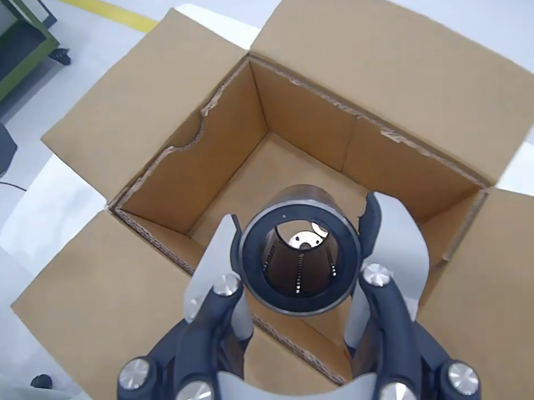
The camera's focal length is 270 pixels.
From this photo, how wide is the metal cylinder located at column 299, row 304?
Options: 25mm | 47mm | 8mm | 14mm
47mm
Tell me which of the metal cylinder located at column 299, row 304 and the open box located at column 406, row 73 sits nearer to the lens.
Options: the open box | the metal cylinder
the metal cylinder
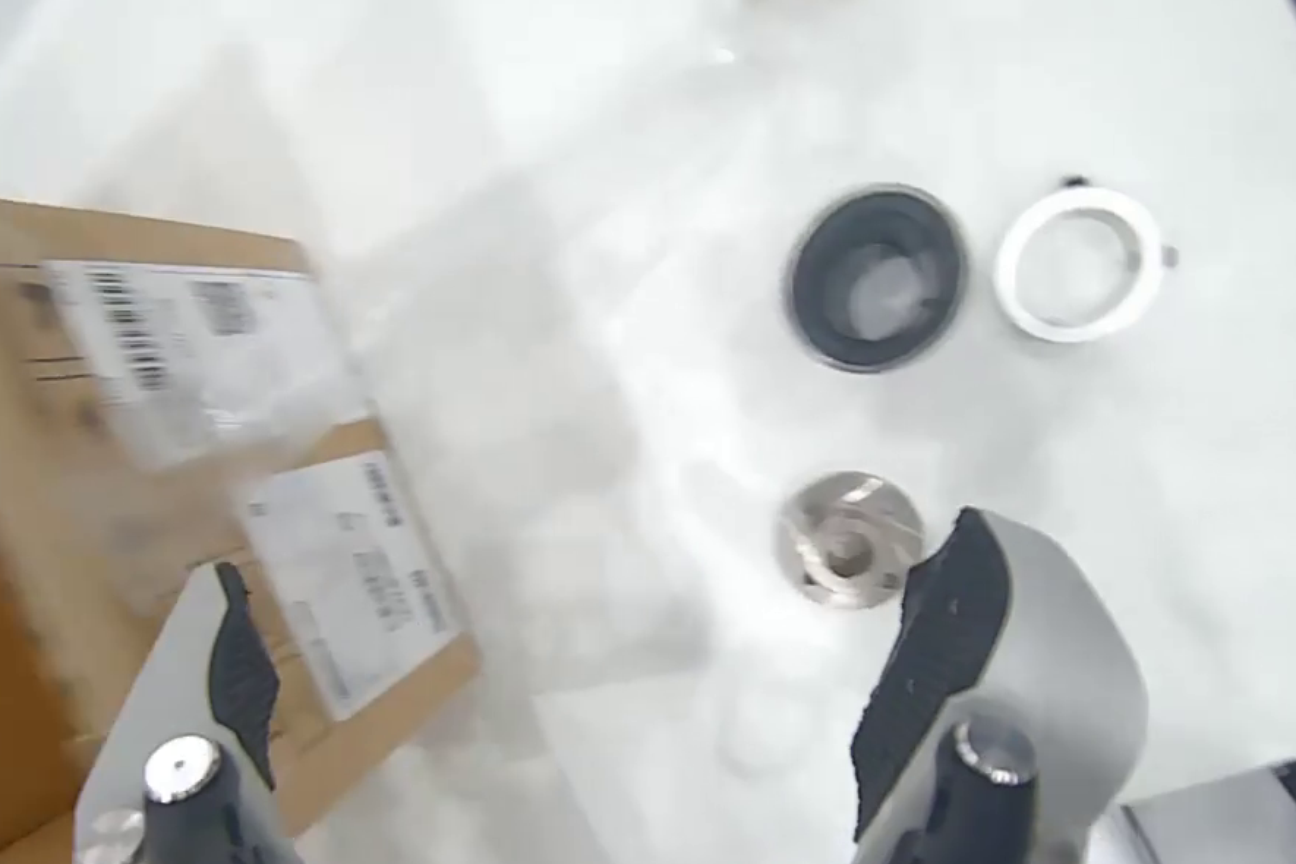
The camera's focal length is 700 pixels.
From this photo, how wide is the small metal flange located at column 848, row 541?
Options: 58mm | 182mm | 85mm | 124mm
58mm
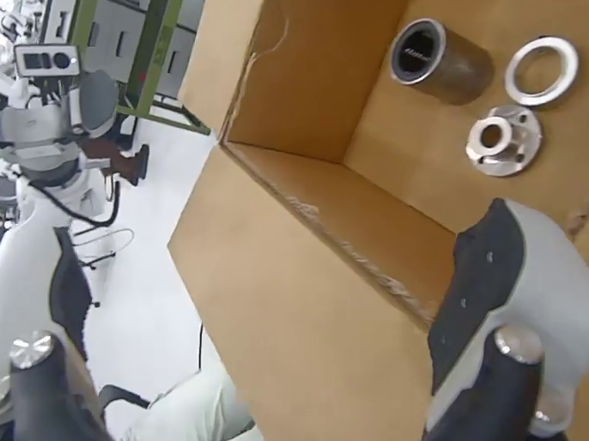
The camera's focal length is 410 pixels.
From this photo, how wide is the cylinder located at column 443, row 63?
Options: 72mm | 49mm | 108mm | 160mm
49mm
